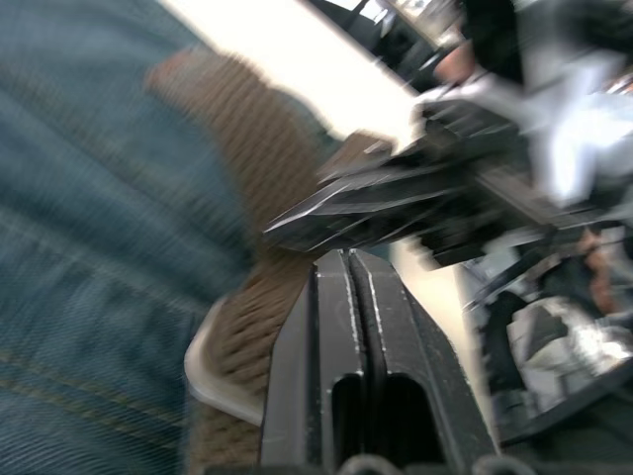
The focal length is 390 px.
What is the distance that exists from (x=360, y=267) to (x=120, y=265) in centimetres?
9.4

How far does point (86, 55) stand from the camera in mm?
190

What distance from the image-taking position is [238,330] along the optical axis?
11.9cm

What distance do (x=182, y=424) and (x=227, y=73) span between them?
0.119 meters

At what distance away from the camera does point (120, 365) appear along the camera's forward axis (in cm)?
11.0

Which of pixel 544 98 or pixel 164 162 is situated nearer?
pixel 544 98

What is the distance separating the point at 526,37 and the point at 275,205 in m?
0.102

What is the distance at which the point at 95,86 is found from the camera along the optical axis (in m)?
0.180

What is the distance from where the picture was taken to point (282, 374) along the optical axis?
61 millimetres

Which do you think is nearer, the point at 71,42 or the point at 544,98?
the point at 544,98

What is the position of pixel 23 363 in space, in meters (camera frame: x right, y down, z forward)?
(-0.074, 0.032, 0.098)

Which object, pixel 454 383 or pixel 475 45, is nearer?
pixel 454 383

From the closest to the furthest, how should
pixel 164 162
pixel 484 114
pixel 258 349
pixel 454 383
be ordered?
1. pixel 454 383
2. pixel 258 349
3. pixel 484 114
4. pixel 164 162

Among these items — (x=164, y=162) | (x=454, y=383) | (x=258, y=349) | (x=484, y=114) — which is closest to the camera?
(x=454, y=383)

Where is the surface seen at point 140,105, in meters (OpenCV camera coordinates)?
(-0.086, -0.065, 0.192)

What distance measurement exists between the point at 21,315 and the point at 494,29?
17.3 centimetres

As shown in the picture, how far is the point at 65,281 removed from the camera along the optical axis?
11.8cm

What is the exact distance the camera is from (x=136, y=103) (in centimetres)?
19.1

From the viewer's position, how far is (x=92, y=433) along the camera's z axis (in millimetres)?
98

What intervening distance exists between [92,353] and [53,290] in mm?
23

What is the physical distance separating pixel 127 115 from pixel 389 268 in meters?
0.158

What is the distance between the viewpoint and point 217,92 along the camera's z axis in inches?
5.71

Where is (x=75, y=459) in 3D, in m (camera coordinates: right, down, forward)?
(-0.058, 0.054, 0.094)
